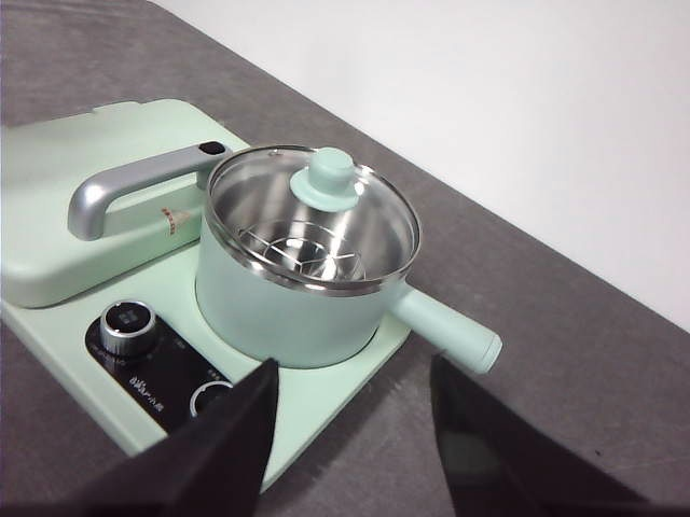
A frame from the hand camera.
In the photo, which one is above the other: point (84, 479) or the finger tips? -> The finger tips
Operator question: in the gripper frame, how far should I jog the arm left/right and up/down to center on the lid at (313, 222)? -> Left by 3.4 cm, then down by 4.8 cm
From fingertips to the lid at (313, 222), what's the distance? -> 29.2 cm
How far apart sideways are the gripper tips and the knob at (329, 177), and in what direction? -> Left by 1.7 cm
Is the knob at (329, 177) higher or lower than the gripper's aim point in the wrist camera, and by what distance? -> Up by 0.4 cm
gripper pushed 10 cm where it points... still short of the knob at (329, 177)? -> Yes
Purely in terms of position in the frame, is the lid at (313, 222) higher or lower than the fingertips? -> Higher
